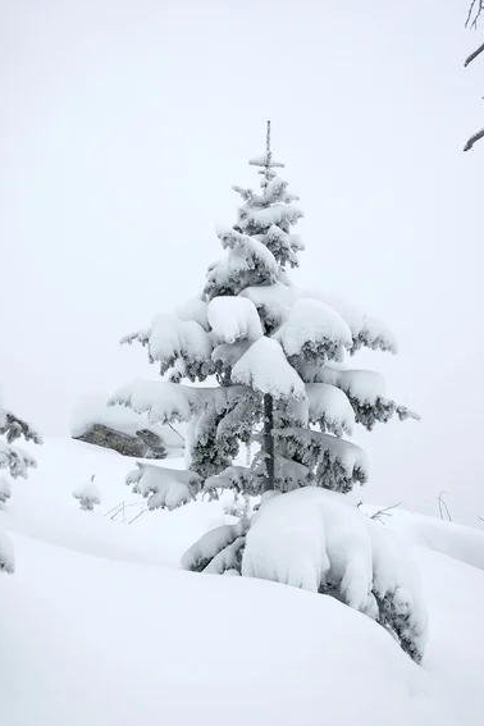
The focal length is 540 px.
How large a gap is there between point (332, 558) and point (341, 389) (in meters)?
2.38

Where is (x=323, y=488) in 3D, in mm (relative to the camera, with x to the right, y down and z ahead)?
(1092, 1684, 7304)

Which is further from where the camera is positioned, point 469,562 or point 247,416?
point 469,562

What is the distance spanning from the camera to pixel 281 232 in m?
7.88

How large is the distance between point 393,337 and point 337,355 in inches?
34.9

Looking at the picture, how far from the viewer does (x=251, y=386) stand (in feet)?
23.2

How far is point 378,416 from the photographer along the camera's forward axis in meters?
7.69

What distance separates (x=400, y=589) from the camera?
6.30 meters

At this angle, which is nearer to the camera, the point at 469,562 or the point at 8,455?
the point at 8,455

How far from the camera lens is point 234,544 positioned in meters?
7.46

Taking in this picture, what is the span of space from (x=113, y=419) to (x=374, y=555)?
74.2ft

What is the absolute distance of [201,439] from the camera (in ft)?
24.8

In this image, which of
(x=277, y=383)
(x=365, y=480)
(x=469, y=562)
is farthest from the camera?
(x=469, y=562)

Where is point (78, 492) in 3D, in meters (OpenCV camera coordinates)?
(-5.27, 4.17, 17.54)

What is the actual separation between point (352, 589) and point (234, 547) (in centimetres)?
209

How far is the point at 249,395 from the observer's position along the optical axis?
7384 millimetres

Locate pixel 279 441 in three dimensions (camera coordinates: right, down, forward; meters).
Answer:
(0.55, 1.14, 7.97)

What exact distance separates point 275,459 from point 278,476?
0.86 feet

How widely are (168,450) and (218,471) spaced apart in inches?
795

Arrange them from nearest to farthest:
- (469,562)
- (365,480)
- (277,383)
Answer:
(277,383)
(365,480)
(469,562)

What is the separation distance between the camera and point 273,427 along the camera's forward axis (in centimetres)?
787

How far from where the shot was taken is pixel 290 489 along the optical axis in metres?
7.94
